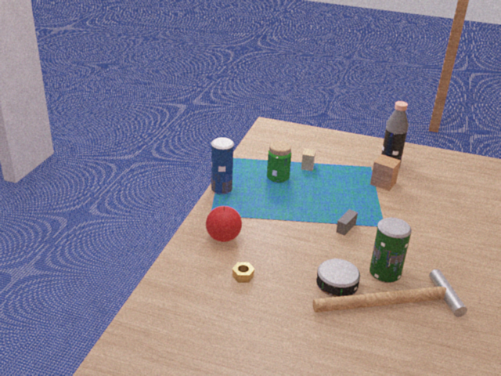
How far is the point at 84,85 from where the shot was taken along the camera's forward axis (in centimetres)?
375.7

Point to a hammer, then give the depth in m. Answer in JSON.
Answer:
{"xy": [398, 298], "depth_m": 1.143}

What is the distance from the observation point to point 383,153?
159.5 centimetres

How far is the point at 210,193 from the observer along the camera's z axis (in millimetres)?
1465

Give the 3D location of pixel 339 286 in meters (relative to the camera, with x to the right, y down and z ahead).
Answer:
(0.172, 0.190, 1.148)

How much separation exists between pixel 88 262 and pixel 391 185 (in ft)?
4.265

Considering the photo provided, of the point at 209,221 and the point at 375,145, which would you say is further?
the point at 375,145

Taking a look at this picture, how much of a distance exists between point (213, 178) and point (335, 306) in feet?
1.564

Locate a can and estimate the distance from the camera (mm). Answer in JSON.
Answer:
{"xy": [337, 278], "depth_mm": 1162}

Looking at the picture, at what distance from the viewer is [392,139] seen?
1.558 metres

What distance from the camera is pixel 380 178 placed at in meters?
1.507

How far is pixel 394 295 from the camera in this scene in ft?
3.751

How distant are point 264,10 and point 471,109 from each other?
237.1cm

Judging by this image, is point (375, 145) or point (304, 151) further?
point (375, 145)

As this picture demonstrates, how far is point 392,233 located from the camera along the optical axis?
1150 millimetres

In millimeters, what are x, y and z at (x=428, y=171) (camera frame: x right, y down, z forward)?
(482, -46, 1607)

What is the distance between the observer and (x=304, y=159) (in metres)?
1.564

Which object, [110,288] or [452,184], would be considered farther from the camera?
[110,288]

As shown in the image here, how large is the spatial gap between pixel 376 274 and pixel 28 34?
6.808 ft
